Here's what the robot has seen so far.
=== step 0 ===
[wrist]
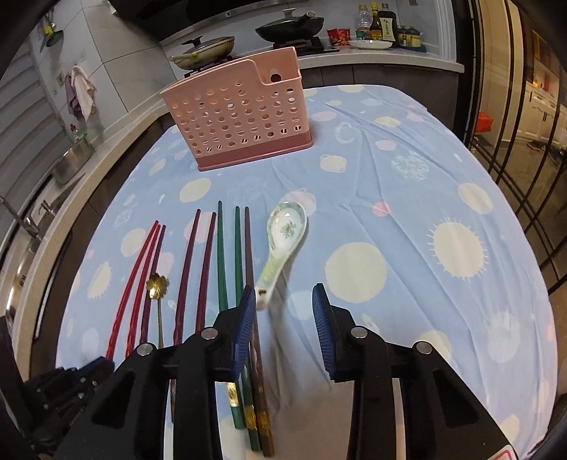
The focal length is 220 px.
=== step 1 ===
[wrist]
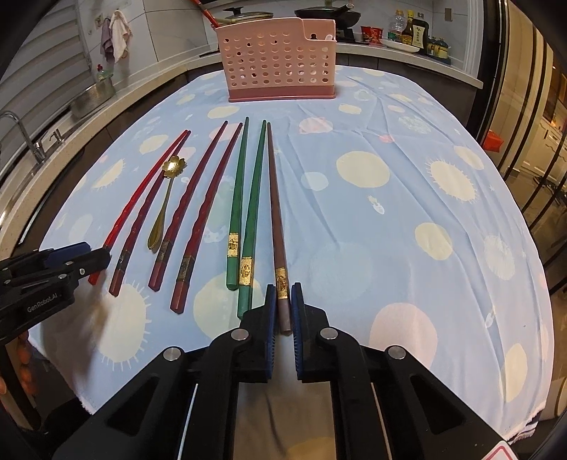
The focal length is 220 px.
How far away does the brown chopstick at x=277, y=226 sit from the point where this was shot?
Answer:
about 15.4 cm
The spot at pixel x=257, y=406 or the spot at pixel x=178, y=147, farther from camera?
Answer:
the spot at pixel x=178, y=147
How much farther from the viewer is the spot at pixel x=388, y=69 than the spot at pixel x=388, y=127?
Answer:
about 36.7 cm
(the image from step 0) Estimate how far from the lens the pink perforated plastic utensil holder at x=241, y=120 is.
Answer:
about 25.4 cm
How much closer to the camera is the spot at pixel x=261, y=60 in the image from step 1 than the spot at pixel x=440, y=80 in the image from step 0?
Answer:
29.5 cm
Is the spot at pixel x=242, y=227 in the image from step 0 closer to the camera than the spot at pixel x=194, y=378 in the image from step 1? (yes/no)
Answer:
no
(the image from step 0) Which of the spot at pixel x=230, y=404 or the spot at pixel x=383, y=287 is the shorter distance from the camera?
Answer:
the spot at pixel x=230, y=404
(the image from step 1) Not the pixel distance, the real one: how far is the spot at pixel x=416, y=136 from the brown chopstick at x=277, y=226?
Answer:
about 22.5 cm
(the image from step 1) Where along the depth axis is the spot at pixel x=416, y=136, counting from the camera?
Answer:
about 22.3 cm
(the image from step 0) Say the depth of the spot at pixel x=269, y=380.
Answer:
about 13.3 cm
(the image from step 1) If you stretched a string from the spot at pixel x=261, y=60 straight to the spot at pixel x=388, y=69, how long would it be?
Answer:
about 68.5 cm
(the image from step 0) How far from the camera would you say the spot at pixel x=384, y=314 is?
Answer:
about 14.4 cm
